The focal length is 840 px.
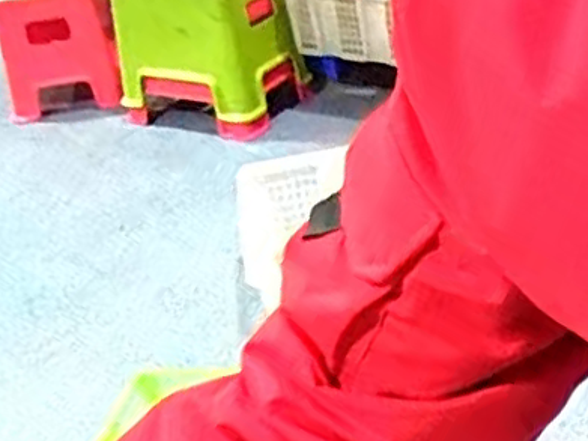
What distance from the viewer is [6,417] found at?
121.1 cm

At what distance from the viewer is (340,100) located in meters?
1.92

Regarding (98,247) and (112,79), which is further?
(112,79)

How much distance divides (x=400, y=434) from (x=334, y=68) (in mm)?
1595

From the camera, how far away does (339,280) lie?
35.3 cm

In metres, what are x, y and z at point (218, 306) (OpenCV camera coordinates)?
(-0.113, 0.131, 1.304)

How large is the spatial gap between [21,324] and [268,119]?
0.70 meters

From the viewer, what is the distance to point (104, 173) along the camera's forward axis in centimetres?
168.9

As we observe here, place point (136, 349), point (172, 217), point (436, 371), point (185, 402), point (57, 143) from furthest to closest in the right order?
point (57, 143)
point (172, 217)
point (136, 349)
point (185, 402)
point (436, 371)

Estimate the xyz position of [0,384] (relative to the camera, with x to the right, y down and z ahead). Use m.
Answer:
(-0.412, 0.232, 1.241)

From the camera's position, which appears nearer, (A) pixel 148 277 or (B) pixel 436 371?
(B) pixel 436 371

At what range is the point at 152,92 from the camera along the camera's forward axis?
1838 millimetres

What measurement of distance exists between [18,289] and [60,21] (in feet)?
2.53

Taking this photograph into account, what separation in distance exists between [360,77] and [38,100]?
712 millimetres

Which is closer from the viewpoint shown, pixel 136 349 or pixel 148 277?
pixel 136 349

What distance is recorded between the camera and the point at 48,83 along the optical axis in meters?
1.94

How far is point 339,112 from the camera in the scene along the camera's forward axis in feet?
6.28

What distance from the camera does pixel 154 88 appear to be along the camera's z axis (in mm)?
1821

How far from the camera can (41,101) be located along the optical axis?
6.311 feet

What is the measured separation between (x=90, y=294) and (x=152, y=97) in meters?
0.63

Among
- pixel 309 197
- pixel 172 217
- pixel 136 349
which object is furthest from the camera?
pixel 172 217

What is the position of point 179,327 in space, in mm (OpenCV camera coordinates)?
(-168, 159, 1275)

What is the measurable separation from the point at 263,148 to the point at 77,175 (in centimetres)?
36.6
